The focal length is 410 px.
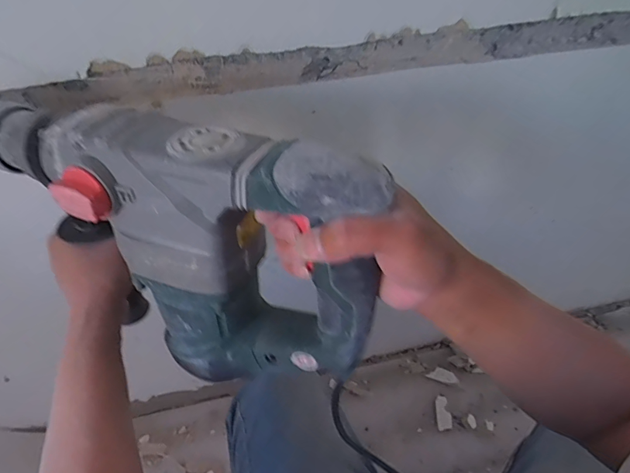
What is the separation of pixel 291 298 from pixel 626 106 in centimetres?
70.6

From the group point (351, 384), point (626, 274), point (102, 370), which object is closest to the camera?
point (102, 370)

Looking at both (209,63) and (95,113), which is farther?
(209,63)

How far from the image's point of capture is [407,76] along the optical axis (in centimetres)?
48.8

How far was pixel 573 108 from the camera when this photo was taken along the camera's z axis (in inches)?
29.00

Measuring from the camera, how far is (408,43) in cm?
45.3

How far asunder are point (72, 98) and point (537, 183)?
1030 mm

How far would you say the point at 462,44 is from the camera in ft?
1.55

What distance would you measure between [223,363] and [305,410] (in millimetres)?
214

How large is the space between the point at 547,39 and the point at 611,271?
3.425 ft

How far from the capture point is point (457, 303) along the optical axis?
0.28m

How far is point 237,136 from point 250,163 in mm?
37

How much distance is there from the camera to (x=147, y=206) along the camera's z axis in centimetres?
26.7

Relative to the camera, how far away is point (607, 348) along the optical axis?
32.9 cm

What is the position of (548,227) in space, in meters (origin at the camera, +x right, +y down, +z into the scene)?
(0.660, -0.026, 1.204)

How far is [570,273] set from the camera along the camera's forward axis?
133.9cm

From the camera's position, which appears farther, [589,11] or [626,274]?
[626,274]

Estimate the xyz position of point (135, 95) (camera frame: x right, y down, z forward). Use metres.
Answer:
(-0.188, -0.147, 0.414)

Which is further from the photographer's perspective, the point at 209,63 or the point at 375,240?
the point at 209,63

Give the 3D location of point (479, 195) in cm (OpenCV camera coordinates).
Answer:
(45.3, -11.3, 116.3)

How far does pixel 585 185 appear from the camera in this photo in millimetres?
1013

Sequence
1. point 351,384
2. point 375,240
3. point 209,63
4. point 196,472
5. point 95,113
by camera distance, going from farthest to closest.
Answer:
1. point 351,384
2. point 196,472
3. point 209,63
4. point 95,113
5. point 375,240

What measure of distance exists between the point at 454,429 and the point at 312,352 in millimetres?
703
